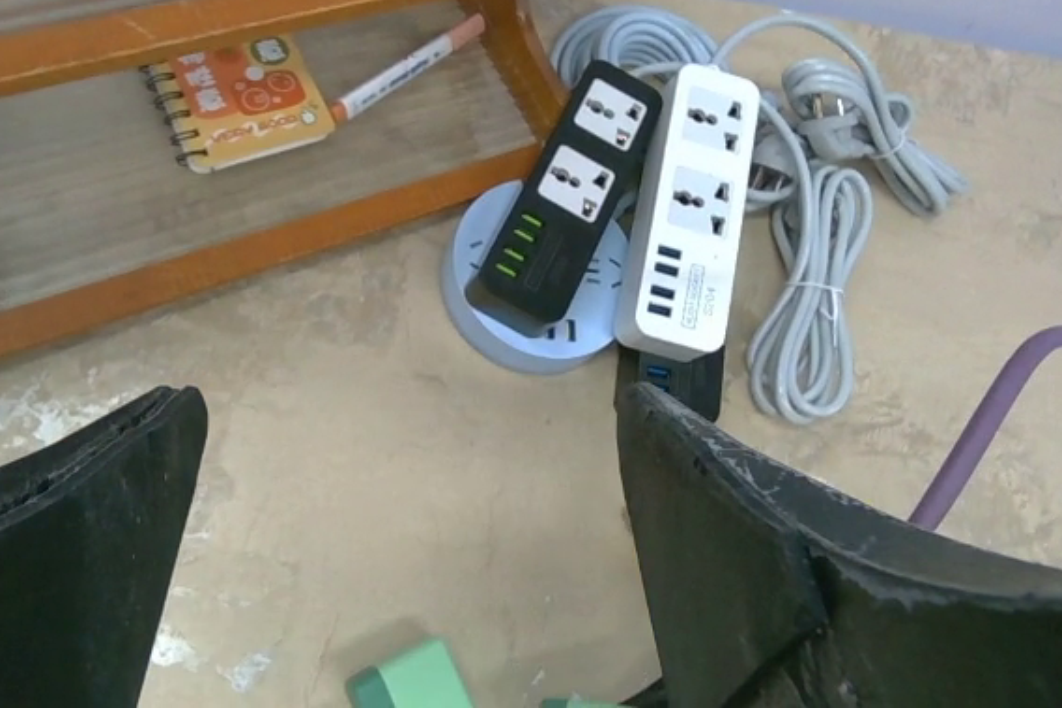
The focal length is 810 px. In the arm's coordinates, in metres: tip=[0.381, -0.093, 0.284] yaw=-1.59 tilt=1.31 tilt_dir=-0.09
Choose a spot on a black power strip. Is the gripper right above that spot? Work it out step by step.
Black power strip: at (593, 152)
Going straight down, the gripper lands at: (297, 567)
Offset right in the picture ≈ 0.135 m
Offset up in the picture ≈ 0.208 m
Picture right, in the arm's axes = (cos(yaw), sin(yaw)) = (cos(-1.59), sin(-1.59)) = (-0.019, -1.000)
Picture up, in the arm's axes = (-sin(yaw), cos(yaw)) = (1.000, -0.019)
Move = offset right × picture right + offset up × picture up = 0.135 × (-0.019, -1.000) + 0.208 × (1.000, -0.019) = (0.205, -0.139) m
Target = tip + move = (0.381, -0.093) + (0.205, -0.139) = (0.586, -0.232) m
Distance to move = √(0.205² + (-0.139)²) = 0.248 m
Lined up (within 0.02 m)? 0.248 ≥ 0.02, so no
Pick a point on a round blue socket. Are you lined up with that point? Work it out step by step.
Round blue socket: at (578, 335)
Going straight down, the gripper lands at: (297, 567)
Offset right in the picture ≈ 0.138 m
Offset up in the picture ≈ 0.119 m
Picture right, in the arm's axes = (cos(yaw), sin(yaw)) = (cos(-1.59), sin(-1.59)) = (-0.019, -1.000)
Picture up, in the arm's axes = (-sin(yaw), cos(yaw)) = (1.000, -0.019)
Move = offset right × picture right + offset up × picture up = 0.138 × (-0.019, -1.000) + 0.119 × (1.000, -0.019) = (0.116, -0.140) m
Target = tip + move = (0.381, -0.093) + (0.116, -0.140) = (0.497, -0.233) m
Distance to move = √(0.116² + (-0.140)²) = 0.182 m
Lined up (within 0.02 m)? 0.182 ≥ 0.02, so no
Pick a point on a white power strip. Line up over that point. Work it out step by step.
White power strip: at (672, 316)
Going straight down, the gripper lands at: (297, 567)
Offset right in the picture ≈ 0.172 m
Offset up in the picture ≈ 0.116 m
Picture right, in the arm's axes = (cos(yaw), sin(yaw)) = (cos(-1.59), sin(-1.59)) = (-0.019, -1.000)
Picture up, in the arm's axes = (-sin(yaw), cos(yaw)) = (1.000, -0.019)
Move = offset right × picture right + offset up × picture up = 0.172 × (-0.019, -1.000) + 0.116 × (1.000, -0.019) = (0.113, -0.174) m
Target = tip + move = (0.381, -0.093) + (0.113, -0.174) = (0.494, -0.267) m
Distance to move = √(0.113² + (-0.174)²) = 0.207 m
Lined up before the move (within 0.02 m)? 0.207 ≥ 0.02, so no
